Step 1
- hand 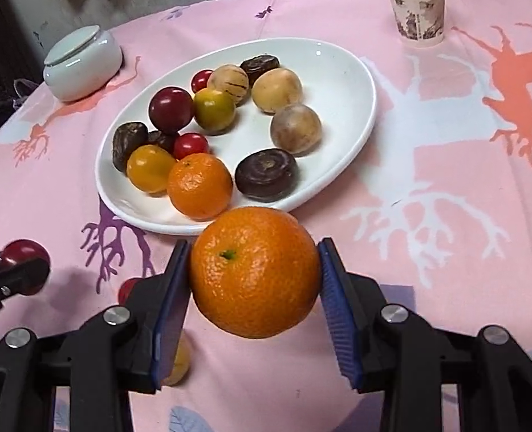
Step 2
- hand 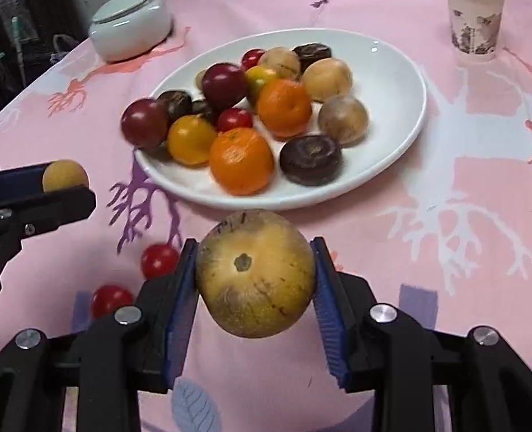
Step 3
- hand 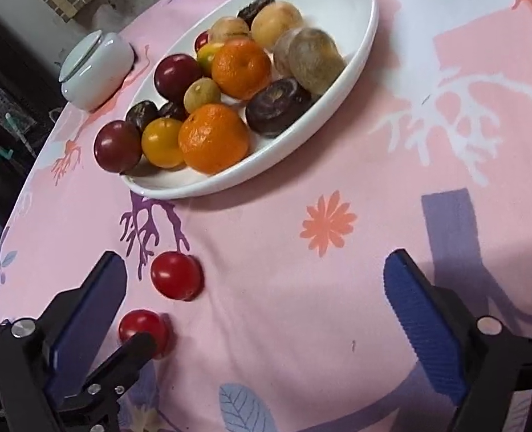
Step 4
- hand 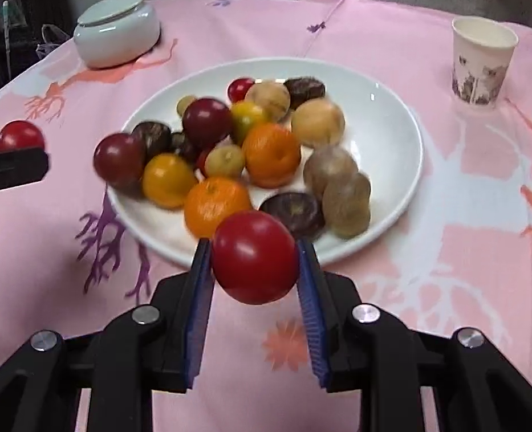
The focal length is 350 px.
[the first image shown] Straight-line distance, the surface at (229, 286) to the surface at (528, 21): 43.7 centimetres.
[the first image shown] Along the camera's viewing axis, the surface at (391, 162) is 24.2 centimetres out.
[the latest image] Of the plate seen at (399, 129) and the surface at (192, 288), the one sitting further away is the plate seen at (399, 129).
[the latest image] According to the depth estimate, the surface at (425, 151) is 27.8 centimetres from the camera.
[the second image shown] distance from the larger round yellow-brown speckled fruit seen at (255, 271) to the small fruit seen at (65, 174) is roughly 11.8 centimetres
